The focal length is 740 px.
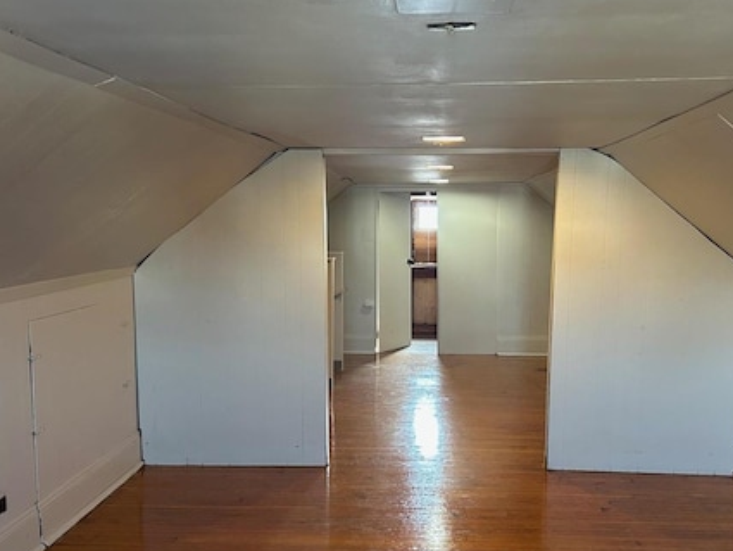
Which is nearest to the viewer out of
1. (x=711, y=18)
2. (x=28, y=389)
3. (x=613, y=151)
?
(x=711, y=18)

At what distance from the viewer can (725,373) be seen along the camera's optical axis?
4.43 m

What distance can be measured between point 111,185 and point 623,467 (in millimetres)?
3437

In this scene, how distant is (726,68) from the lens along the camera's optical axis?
88.1 inches

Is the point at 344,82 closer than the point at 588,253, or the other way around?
the point at 344,82

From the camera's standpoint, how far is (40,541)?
353 centimetres

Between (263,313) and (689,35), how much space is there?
10.8 ft

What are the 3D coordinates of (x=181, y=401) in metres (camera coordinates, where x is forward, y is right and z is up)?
(4.80, -1.19, -0.82)

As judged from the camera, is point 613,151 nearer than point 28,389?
No

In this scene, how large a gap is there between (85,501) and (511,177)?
457 centimetres

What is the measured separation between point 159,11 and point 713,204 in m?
3.06

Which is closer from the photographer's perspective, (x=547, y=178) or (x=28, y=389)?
(x=28, y=389)

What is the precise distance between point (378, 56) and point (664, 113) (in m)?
1.48

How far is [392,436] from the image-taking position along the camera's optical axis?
5438 mm

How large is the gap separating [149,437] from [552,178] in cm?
409

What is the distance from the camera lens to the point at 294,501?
13.6 ft

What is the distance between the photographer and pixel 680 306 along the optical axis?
4.47 metres

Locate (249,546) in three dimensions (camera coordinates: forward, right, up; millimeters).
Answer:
(3558, -571, -1324)

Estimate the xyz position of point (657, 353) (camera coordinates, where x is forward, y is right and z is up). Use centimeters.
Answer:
(450, 183, -49)

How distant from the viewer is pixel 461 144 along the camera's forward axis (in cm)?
427

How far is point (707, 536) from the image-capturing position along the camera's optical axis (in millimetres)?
3569

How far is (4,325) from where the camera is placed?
3.33m

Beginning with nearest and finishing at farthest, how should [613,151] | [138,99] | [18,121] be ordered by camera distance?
[18,121] < [138,99] < [613,151]
